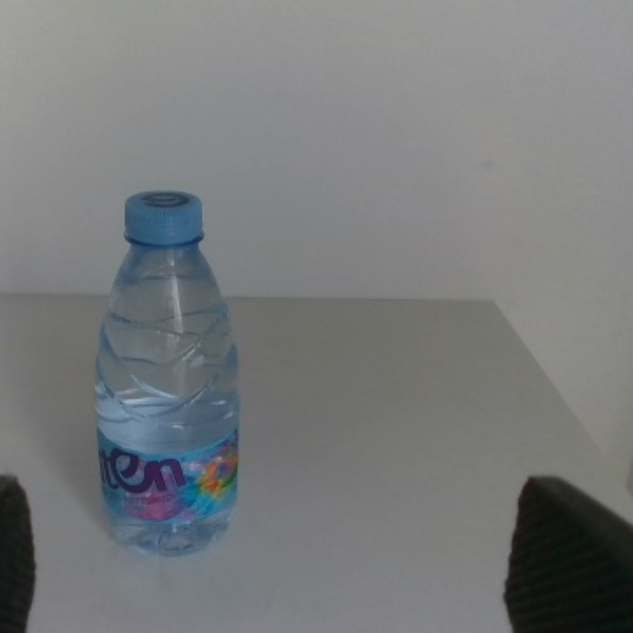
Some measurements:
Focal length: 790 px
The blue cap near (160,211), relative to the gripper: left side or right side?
left

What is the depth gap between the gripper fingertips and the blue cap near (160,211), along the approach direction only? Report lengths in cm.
21.3 cm

